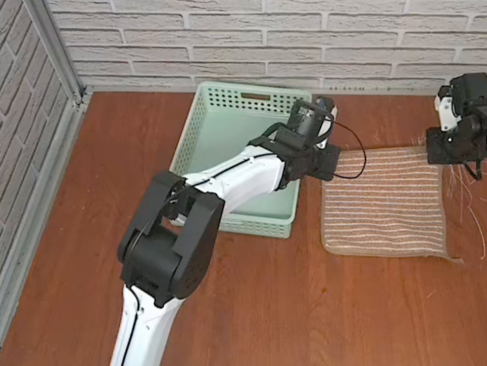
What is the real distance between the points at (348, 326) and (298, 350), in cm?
9.6
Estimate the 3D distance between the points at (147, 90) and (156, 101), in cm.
5.0
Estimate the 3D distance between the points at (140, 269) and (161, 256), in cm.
3.3
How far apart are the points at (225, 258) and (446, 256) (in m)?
0.416
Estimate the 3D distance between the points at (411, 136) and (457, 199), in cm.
18.1
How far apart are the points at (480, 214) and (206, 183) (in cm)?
63.9
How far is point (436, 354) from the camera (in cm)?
85.7
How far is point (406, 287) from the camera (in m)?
0.926
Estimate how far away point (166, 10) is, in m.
1.095
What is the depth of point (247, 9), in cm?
109.5
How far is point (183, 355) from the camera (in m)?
0.852
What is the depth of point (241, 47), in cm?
117.2
